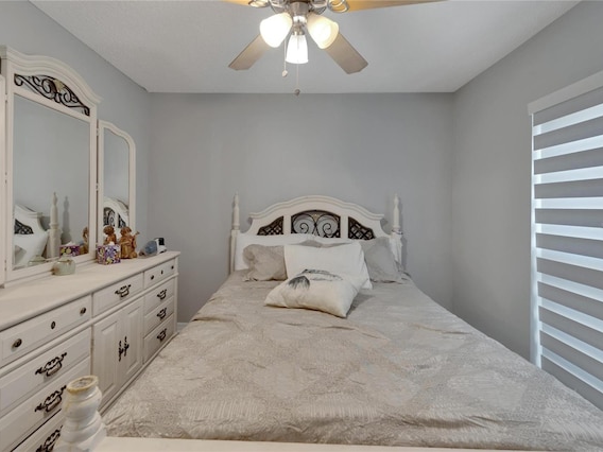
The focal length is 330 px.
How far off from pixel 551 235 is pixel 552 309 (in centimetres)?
45

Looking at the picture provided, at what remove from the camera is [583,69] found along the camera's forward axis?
6.02ft

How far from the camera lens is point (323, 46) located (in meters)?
1.50

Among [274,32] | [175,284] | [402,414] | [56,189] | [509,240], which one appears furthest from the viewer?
[175,284]

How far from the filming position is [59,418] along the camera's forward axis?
1.53m

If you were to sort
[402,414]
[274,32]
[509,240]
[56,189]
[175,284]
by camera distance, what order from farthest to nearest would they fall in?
[175,284], [509,240], [56,189], [274,32], [402,414]

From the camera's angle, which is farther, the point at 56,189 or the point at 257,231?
the point at 257,231

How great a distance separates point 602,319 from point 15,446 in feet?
8.82

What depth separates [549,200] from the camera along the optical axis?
2.08m

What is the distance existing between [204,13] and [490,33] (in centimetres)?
181

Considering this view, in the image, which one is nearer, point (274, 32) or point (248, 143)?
point (274, 32)

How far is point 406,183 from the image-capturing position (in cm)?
332

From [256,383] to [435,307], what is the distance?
1324mm

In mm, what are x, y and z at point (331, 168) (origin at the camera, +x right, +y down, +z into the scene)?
(298, -574, 3320)

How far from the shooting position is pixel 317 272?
2.14 meters

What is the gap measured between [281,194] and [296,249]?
0.86m

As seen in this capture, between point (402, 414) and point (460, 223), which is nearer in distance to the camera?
point (402, 414)

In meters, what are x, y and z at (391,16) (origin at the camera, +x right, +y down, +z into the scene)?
(0.53, -1.24, 1.98)

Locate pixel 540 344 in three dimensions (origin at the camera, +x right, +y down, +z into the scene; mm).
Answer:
(1528, 756, 2147)

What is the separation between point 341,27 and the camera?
2.10 m

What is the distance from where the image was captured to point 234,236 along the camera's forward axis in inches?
126

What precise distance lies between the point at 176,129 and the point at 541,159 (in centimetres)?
307

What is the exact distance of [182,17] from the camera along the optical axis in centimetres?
200
